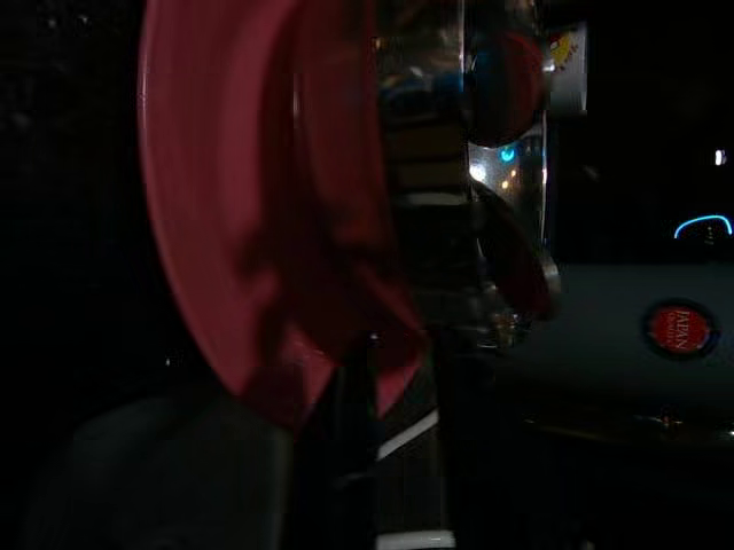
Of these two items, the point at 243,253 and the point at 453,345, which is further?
the point at 243,253

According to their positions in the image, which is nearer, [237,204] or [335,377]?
[335,377]

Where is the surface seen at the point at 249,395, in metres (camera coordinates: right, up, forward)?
(-0.033, -0.036, 0.127)

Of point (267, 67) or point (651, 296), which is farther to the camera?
point (651, 296)

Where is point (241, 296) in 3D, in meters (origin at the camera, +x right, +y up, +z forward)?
(-0.037, -0.009, 0.134)

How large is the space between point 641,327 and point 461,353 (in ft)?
1.201

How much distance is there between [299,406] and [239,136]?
0.086m

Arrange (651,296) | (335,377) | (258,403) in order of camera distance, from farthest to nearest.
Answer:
(651,296) → (258,403) → (335,377)

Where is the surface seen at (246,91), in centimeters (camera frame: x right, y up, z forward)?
(-3.6, 5.1, 13.4)

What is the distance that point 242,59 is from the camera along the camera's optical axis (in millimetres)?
131

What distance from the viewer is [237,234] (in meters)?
0.135

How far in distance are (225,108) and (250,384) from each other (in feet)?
0.253

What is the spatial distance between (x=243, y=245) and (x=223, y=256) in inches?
0.41

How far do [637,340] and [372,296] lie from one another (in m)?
0.331

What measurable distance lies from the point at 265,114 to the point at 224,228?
1.58 inches

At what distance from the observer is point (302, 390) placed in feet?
0.499

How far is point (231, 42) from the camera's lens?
4.92 inches

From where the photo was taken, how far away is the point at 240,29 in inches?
5.03

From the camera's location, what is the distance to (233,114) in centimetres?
13.0

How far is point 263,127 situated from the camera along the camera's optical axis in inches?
5.60

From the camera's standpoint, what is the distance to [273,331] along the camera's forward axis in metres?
0.147

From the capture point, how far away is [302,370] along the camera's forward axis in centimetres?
15.6

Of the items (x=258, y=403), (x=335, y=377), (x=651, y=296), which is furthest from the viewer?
(x=651, y=296)
